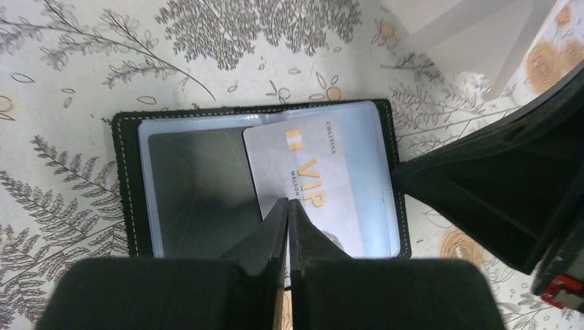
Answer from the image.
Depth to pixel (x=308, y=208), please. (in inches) roughly 6.3 inches
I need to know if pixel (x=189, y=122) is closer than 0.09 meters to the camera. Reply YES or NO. NO
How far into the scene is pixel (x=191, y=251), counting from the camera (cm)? roughly 14.3 centimeters
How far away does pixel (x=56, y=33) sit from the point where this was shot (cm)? roughly 13.7 centimeters
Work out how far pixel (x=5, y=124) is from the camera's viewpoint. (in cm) roughly 12.9 centimeters
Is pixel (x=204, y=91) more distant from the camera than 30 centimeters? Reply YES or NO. NO
